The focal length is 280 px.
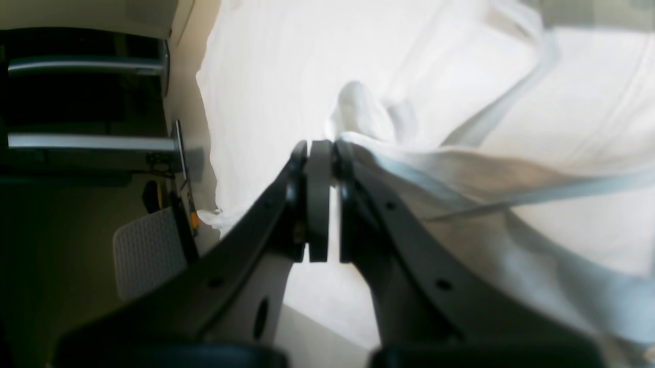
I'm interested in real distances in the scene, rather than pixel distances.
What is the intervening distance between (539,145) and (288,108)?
7.81 inches

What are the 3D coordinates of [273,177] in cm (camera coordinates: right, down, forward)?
(-5.9, -0.8, 30.3)

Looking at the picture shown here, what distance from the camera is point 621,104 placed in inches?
3.24

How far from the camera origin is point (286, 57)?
24.7 centimetres

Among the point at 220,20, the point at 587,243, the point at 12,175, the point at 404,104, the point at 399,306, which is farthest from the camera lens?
the point at 12,175

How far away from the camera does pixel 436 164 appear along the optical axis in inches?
4.62

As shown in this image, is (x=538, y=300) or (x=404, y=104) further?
(x=404, y=104)

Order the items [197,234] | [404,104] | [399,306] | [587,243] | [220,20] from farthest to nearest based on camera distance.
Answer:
[197,234] → [220,20] → [404,104] → [587,243] → [399,306]

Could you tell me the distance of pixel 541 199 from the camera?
10.2 cm

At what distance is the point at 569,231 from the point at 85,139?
43.69 inches

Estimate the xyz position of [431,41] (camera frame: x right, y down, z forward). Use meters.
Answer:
(0.049, -0.067, 0.131)

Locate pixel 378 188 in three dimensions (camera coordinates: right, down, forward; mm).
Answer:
(16, 1, 90)

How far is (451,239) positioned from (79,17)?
35.10 inches

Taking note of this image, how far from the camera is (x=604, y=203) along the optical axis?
88 millimetres

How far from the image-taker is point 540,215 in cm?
10.3

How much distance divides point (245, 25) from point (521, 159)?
0.321 m

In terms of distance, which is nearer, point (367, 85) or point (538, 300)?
point (538, 300)

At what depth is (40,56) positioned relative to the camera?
2.546 ft

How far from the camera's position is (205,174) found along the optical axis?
2.029 ft

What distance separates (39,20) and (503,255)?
96.5 centimetres

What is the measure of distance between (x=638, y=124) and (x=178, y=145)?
990 millimetres

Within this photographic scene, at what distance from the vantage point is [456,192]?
0.379 ft

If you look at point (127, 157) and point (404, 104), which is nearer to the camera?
point (404, 104)
